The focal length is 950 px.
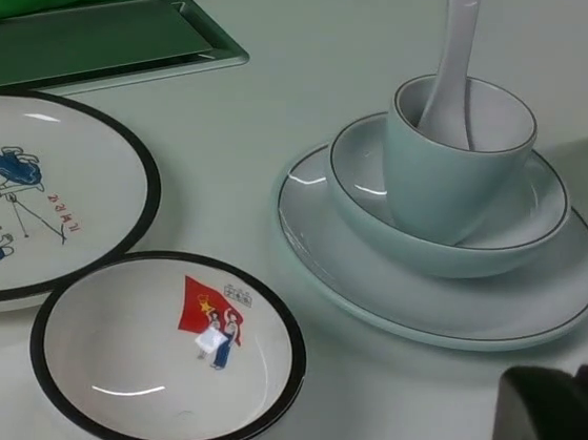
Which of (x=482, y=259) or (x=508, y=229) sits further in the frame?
(x=508, y=229)

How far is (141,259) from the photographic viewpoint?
16.87 inches

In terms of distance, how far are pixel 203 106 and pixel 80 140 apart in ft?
0.349

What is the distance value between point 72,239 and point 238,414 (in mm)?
146

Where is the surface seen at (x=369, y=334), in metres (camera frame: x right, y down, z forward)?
(0.038, 0.058, 0.490)

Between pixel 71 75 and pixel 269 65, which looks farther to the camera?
pixel 269 65

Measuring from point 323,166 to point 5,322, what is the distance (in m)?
0.211

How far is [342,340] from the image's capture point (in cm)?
48.3

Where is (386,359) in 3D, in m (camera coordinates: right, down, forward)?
(0.045, 0.069, 0.478)

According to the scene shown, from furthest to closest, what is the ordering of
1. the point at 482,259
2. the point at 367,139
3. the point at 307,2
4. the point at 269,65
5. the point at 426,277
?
the point at 307,2 → the point at 269,65 → the point at 367,139 → the point at 426,277 → the point at 482,259

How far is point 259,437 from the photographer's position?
1.188 feet

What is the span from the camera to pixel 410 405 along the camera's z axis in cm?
45.7

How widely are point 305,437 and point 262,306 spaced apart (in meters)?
0.063

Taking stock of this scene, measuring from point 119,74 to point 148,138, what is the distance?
80 millimetres

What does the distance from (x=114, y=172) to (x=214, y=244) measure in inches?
2.91

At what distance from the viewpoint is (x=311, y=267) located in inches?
19.65

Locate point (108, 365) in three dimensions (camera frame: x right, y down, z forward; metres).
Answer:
(-0.083, 0.066, 0.423)

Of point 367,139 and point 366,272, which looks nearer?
point 366,272

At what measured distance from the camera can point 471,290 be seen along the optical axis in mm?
516

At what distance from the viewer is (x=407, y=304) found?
1.644 ft

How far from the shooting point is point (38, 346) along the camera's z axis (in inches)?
14.79

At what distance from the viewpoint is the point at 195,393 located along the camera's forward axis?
43.0 cm

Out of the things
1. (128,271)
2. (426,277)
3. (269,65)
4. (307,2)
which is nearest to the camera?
(128,271)
